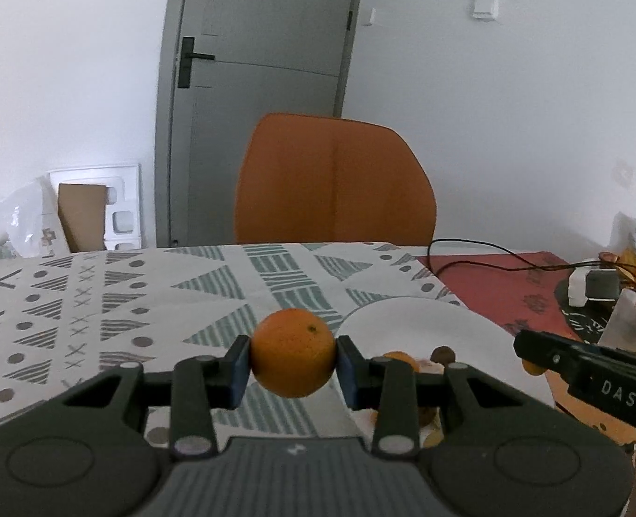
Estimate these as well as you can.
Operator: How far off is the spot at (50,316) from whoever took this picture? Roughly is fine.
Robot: 26 centimeters
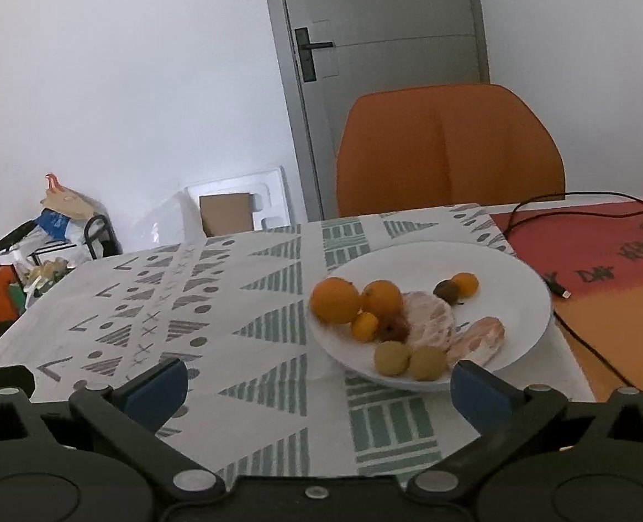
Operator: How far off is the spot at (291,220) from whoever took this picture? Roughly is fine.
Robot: 189 centimeters
